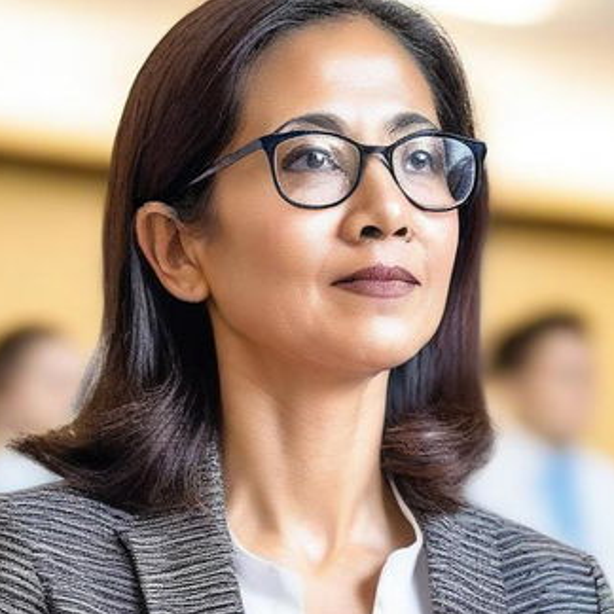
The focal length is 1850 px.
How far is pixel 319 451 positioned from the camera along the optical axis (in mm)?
1393

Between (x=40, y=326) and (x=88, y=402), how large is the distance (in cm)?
338

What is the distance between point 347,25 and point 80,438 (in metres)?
0.37

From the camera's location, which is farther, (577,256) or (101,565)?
(577,256)

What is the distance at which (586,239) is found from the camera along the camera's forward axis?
564 centimetres

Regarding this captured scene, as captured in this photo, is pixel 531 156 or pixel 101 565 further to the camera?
pixel 531 156

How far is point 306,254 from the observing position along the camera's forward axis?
1317 mm

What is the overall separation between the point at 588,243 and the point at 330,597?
439cm

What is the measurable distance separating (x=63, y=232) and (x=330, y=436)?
358 centimetres

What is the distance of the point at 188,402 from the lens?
1437mm

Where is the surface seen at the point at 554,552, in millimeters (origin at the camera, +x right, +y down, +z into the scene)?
(192, 191, 1426)

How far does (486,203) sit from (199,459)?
0.32 metres

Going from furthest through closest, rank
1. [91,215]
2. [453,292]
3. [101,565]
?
[91,215] → [453,292] → [101,565]

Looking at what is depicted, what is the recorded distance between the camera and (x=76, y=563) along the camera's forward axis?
1261 mm

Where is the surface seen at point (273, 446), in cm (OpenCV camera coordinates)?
(-3, 11, 140)

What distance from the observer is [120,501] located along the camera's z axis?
1.35m

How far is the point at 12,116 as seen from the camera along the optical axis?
4.96m

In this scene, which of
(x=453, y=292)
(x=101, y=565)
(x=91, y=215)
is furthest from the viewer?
(x=91, y=215)

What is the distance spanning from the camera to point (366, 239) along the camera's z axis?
4.30 feet

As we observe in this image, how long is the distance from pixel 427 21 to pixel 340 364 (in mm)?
322

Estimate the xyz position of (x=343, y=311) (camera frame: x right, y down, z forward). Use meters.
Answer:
(0.03, 0.00, 1.31)

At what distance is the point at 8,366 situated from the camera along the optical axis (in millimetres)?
4699

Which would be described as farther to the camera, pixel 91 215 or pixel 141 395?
pixel 91 215
